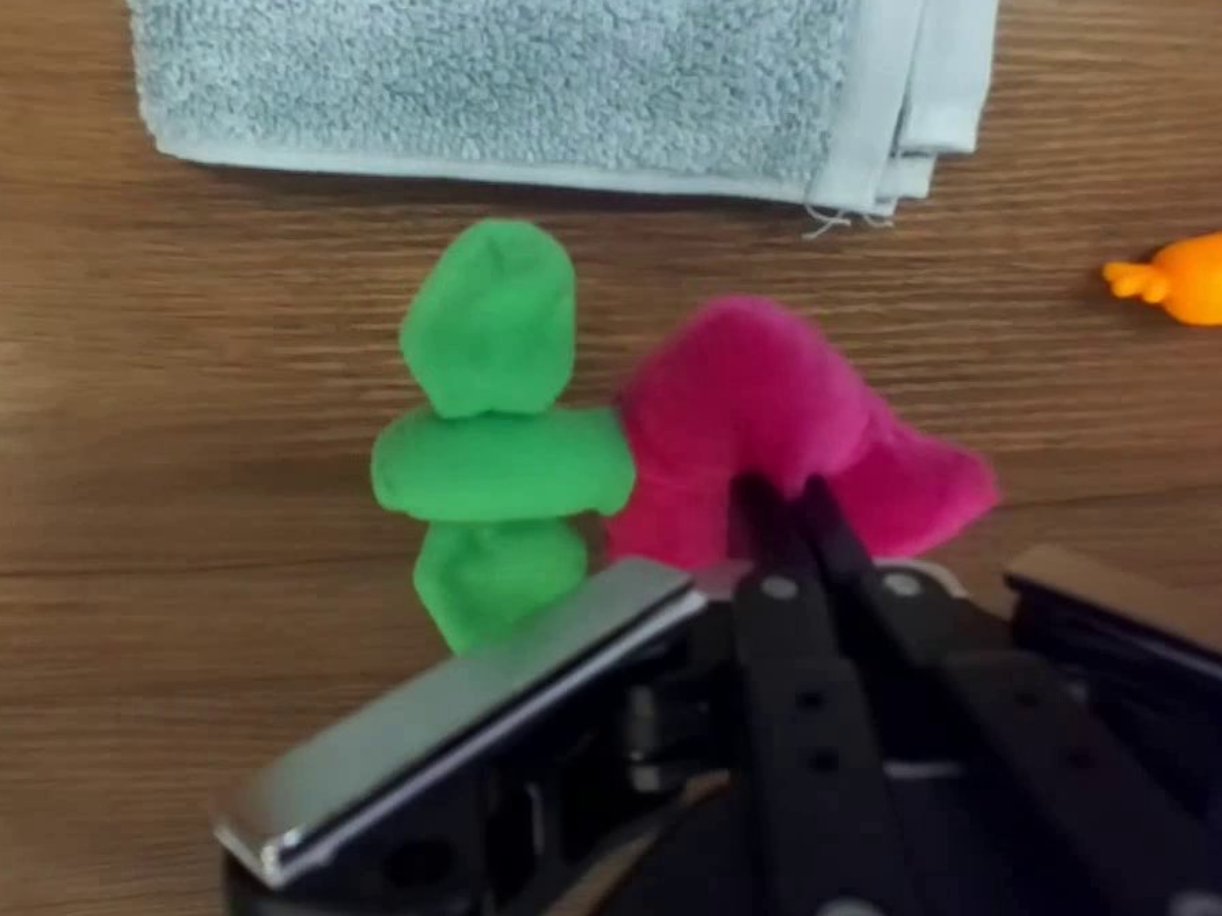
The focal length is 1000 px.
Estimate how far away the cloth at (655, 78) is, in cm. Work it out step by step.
Actual size: about 16.7 cm
Endpoints: (137, 78), (976, 78)
Size in pixels = 976 - 137 = 839 px
Depth = focal length * actual size / size in pixels = 1000 * 16.7 / 839 = 19.9 cm
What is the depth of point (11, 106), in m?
0.210
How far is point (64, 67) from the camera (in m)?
0.209
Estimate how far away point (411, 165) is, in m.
0.197
